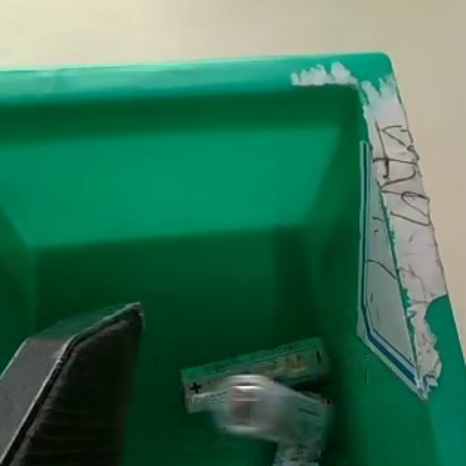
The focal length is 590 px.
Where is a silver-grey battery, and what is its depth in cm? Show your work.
Pixel: (259, 407)
Opposite edges: (219, 399), (326, 421)
Apparent span = √((326 − 219)² + (421 − 399)²) = 109 px
Actual span ≈ 3.5 cm
Distance = focal length × actual span / apparent span = 590 × 3.5 / 109 = 18.9 cm
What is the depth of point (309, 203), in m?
0.205
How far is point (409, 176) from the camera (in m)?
0.146
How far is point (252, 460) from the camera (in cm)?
19.7
